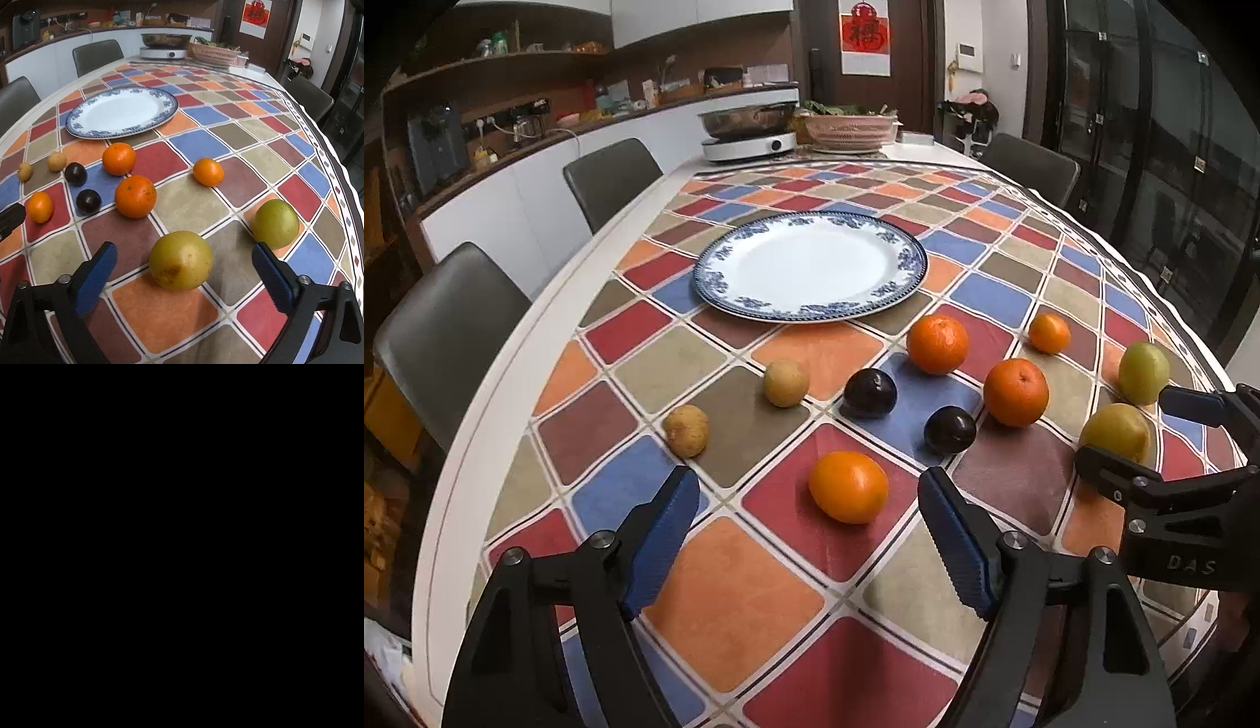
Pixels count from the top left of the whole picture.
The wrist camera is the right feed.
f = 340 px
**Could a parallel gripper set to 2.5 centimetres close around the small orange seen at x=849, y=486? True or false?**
false

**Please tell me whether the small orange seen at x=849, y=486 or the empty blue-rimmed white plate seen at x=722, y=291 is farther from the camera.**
the empty blue-rimmed white plate

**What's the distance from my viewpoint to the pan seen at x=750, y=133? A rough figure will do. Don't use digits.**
sixty-seven centimetres

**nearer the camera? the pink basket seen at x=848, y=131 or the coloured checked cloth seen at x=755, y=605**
the coloured checked cloth

